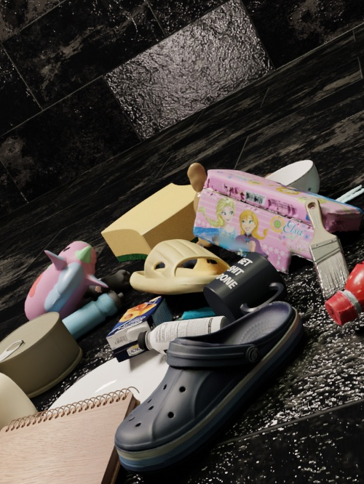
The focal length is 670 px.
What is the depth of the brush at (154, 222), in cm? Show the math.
Opposite edges: (110, 248), (196, 192)
Actual span across the line of sight ≈ 20.3 cm
Span in the image = √((196 − 110)² + (248 − 192)²) = 103 px
Distance = focal length × actual span ÷ span in the image = 670 × 20.3 ÷ 103 = 132.0 cm
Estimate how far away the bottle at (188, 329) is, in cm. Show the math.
Opposite edges: (147, 349), (223, 316)
Actual span across the line of sight ≈ 10.1 cm
Span in the image = √((223 − 147)² + (349 − 316)²) = 83 px
Distance = focal length × actual span ÷ span in the image = 670 × 10.1 ÷ 83 = 81.5 cm
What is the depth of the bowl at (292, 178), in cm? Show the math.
Opposite edges: (265, 176), (320, 184)
Actual span across the line of sight ≈ 9.1 cm
Span in the image = √((320 − 265)² + (184 − 176)²) = 56 px
Distance = focal length × actual span ÷ span in the image = 670 × 9.1 ÷ 56 = 108.9 cm
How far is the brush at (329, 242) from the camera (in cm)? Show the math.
Opposite edges: (308, 198), (336, 292)
Actual span across the line of sight ≈ 12.0 cm
Span in the image = √((336 − 308)² + (292 − 198)²) = 98 px
Distance = focal length × actual span ÷ span in the image = 670 × 12.0 ÷ 98 = 82.0 cm
